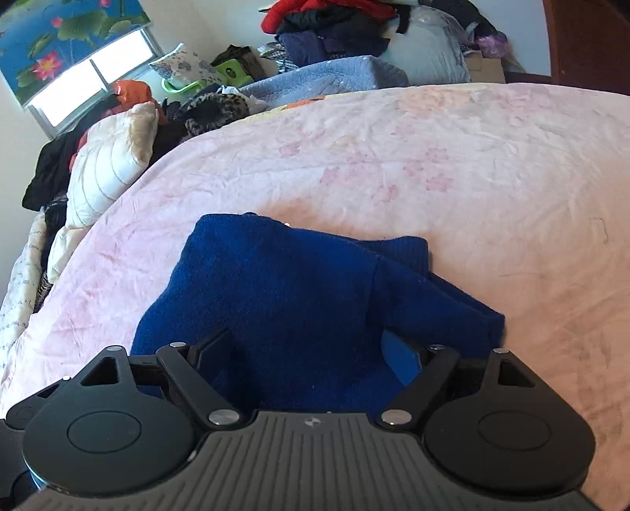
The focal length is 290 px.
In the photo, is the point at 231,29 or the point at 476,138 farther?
the point at 231,29

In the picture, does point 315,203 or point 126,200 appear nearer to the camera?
point 315,203

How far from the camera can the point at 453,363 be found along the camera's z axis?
0.259 ft

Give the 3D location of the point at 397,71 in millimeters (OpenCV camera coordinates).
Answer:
(207, -462, 571)

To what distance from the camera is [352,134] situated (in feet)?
1.025

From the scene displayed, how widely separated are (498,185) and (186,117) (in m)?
0.614

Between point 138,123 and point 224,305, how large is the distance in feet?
1.954

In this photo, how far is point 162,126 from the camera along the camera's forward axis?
2.018 feet

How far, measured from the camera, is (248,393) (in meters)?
0.124

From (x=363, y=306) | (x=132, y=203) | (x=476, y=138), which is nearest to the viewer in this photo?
(x=363, y=306)

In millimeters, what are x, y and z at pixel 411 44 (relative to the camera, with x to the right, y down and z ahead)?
(495, -1089, 1092)

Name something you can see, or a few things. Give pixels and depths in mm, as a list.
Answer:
- pillow (110, 165): 488 mm
- blue garment (295, 295): 152 mm
- pink bedspread (433, 157): 237 mm

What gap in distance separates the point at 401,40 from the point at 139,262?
1517 mm

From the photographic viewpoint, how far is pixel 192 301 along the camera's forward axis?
161mm

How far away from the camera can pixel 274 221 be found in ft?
0.644

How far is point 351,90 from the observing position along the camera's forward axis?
1.806 ft

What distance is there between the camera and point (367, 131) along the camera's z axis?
0.998 feet

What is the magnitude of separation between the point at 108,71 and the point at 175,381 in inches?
94.85
